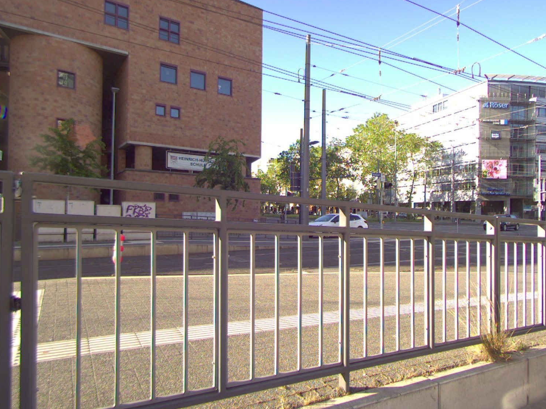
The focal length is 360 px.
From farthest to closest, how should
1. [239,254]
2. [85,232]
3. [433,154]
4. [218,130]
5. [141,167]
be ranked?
[433,154] → [218,130] → [141,167] → [85,232] → [239,254]

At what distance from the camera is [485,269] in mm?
7872

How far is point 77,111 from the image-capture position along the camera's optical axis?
26.3 m

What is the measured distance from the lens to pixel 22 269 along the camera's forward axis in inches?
308

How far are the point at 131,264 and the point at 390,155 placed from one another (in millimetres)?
61113

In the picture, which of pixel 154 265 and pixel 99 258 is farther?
pixel 99 258

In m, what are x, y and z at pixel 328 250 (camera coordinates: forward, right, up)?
(12.00, 1.86, -1.48)

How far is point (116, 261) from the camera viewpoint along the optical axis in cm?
934

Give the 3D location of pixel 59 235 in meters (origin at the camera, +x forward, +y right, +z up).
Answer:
(12.10, -7.14, -0.99)

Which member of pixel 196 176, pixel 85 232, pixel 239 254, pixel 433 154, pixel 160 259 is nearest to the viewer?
pixel 160 259

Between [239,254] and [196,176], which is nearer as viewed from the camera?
[239,254]

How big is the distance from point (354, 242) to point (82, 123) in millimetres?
22002

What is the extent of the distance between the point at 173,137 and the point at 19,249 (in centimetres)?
2175

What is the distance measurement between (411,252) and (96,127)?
25511 mm

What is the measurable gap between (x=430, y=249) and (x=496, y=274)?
612 centimetres

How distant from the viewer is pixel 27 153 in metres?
24.9

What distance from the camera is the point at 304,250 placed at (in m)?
11.9

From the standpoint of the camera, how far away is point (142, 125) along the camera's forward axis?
28.6 m

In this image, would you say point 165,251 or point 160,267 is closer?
point 160,267

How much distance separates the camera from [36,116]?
81.9ft

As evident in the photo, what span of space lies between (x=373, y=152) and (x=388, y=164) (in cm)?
442

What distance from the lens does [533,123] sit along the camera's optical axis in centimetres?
6601

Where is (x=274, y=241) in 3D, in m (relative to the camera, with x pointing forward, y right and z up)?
(14.01, 0.05, -1.39)
